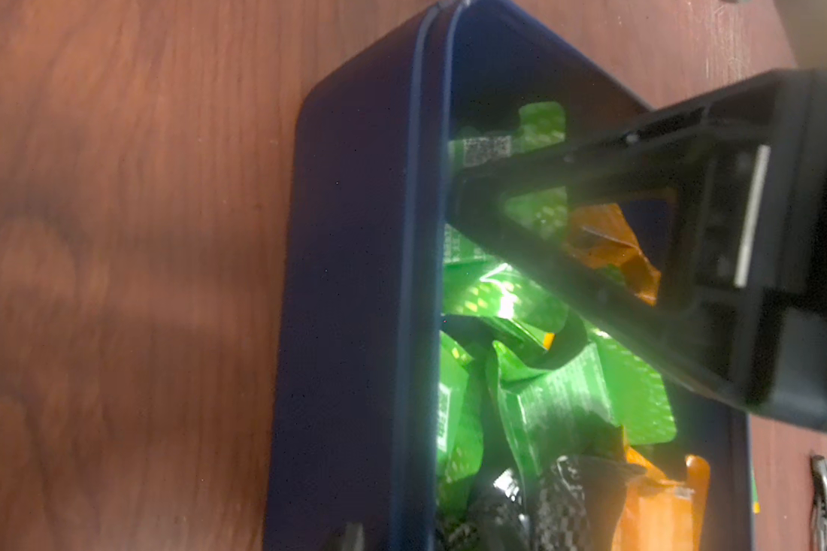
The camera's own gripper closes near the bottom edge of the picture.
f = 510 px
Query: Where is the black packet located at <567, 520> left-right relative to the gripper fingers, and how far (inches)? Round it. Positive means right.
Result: 2
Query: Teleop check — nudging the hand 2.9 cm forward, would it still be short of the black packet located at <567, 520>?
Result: yep
